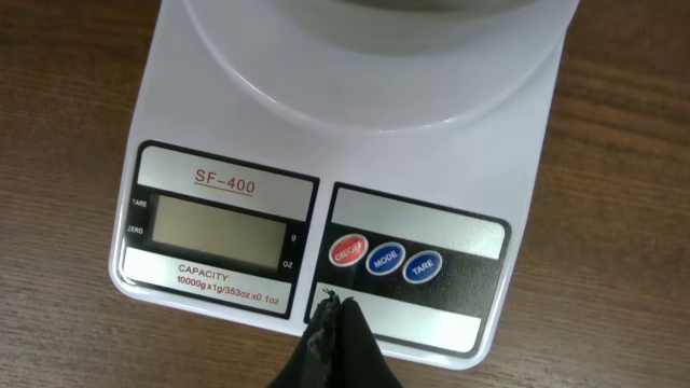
Operator: Which sits further from the lens, the spot at 121,265 or the spot at 616,161?
Robot: the spot at 616,161
Operator: Let me know whether the spot at 275,260 is farther from the camera than 30 cm. Answer yes or no.
Robot: no
Operator: What's the depth to the spot at 384,87 in cm?
Robot: 11.5 cm
Operator: what depth is the spot at 29,210 at
[cm]
Robot: 15.0 cm
Operator: How far is the spot at 536,320 from where the picture was taken in cm?
Robot: 15.1 cm
Operator: I'd like the distance from the camera to the spot at 466,294. [cm]
Robot: 13.4 cm
Operator: How far is the spot at 121,265 away from the spot at 536,320 in cm?
Robot: 17.3 cm
